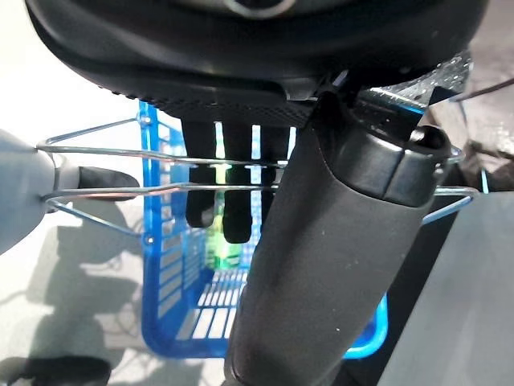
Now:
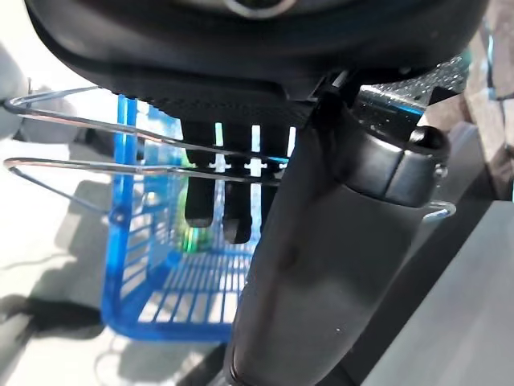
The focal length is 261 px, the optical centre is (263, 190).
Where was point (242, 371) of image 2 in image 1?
on the gripper
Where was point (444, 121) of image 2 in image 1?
hidden
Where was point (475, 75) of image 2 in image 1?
hidden
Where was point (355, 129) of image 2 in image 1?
on the gripper
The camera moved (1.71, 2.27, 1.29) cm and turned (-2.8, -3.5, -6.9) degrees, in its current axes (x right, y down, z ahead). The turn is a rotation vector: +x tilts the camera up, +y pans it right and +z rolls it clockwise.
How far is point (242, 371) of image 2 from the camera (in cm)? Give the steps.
Same point in image 1: it moves with the camera, so can't triangulate
Depth: about 12.0 cm
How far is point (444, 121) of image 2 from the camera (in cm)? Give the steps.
Same point in image 1: hidden, so can't triangulate
Depth: about 92.9 cm
